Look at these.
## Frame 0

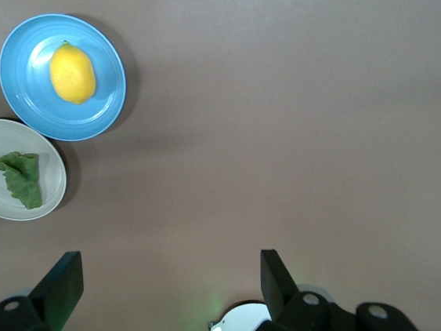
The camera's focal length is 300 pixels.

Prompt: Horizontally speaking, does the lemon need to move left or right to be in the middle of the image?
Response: right

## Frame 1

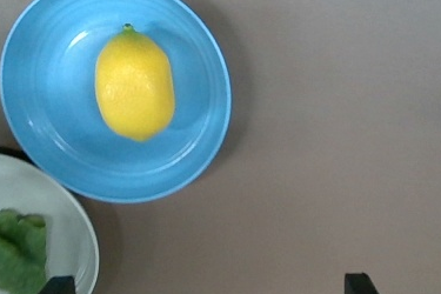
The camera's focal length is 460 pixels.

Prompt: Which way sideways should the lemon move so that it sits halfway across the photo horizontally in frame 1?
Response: right

